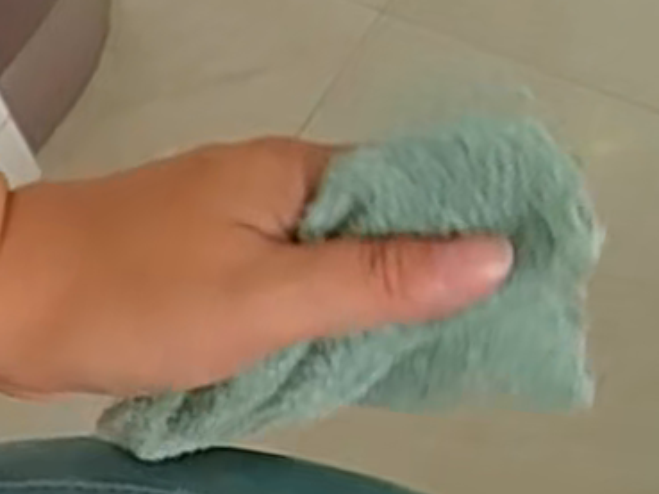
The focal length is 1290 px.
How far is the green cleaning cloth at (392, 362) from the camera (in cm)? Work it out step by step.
Edge pixels: (97, 429), (590, 368)
Actual size ≈ 11.6 cm
Size in pixels = √((590 - 97)² + (429 - 368)²) = 497 px
Depth = focal length · actual size / size in pixels = 1290 · 11.6 / 497 = 30.1 cm
